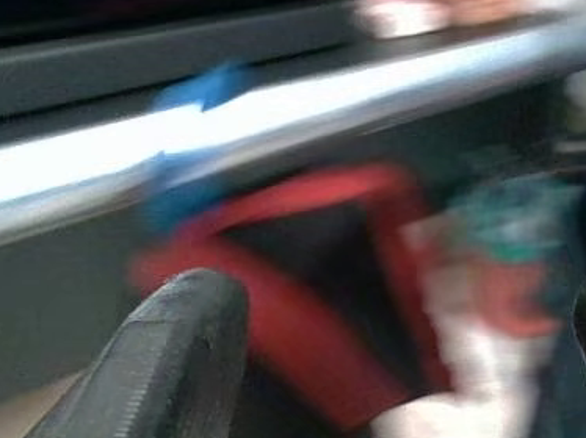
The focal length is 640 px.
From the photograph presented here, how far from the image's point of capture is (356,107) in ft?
0.718

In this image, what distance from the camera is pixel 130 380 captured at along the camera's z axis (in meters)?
0.067

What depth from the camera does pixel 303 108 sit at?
0.210m

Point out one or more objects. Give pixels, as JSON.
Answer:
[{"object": "blue hook", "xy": [198, 91]}]

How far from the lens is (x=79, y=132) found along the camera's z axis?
0.178 meters

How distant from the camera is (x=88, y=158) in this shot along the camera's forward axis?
0.179 m

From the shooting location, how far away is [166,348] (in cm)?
7.1

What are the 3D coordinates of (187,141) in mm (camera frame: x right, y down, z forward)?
(-31, -23, 194)

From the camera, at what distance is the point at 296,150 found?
0.725ft

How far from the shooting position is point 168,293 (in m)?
0.085
